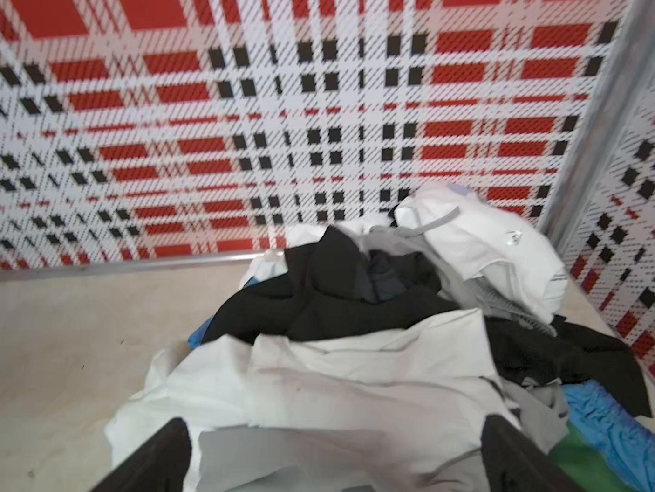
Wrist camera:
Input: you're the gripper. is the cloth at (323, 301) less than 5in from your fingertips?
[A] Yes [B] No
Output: [B] No
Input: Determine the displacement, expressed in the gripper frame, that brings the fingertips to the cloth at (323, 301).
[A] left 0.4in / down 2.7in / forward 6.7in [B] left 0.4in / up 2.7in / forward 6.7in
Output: [A] left 0.4in / down 2.7in / forward 6.7in
